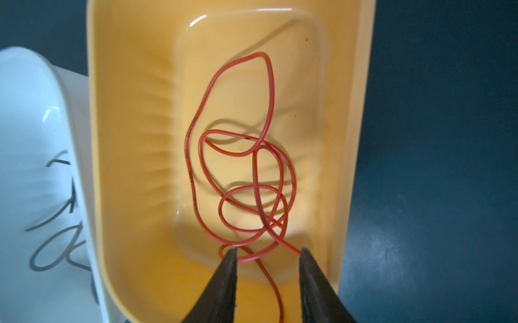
### I need to line up with the yellow tub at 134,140. How far sideways? Roughly is fine.
For the yellow tub: 4 inches to the left.

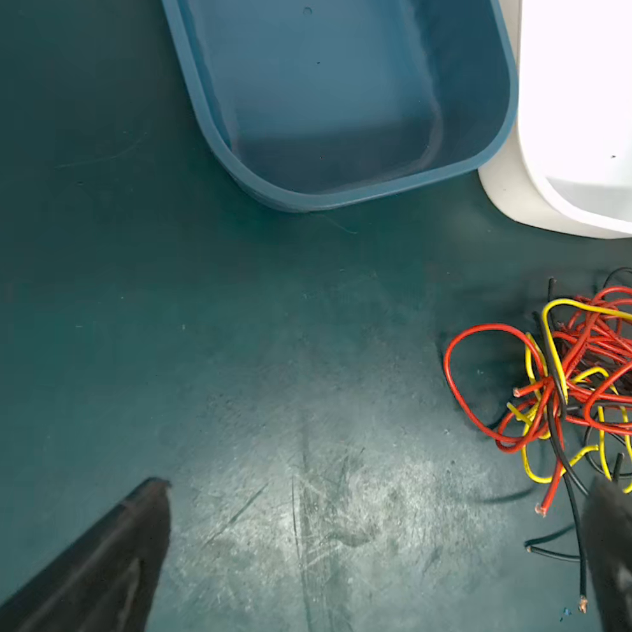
### I need to line up with the blue tub at 318,62. How far sideways? Roughly is fine.
For the blue tub at 318,62: 1 inch to the left.

